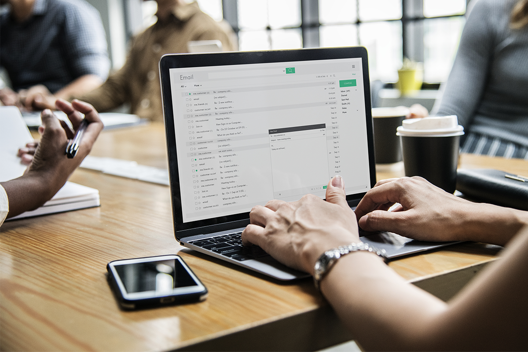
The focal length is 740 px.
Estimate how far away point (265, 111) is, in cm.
95.4
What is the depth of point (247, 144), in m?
0.944
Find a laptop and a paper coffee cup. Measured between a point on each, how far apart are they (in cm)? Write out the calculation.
Laptop: at (265, 142), depth ≈ 95.4 cm
Paper coffee cup: at (432, 149), depth ≈ 104.7 cm
Difference across the image ≈ 23.6 cm
Depth difference = 104.7 - 95.4 = 9.3 cm
Total distance = √(difference across the image² + depth difference²) = √(23.6² + 9.3²) = 25.4 cm
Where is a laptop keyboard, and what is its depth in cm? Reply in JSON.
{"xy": [230, 247], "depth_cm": 87.9}
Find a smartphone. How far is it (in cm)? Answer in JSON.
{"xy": [153, 282], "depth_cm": 78.1}
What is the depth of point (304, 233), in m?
0.798
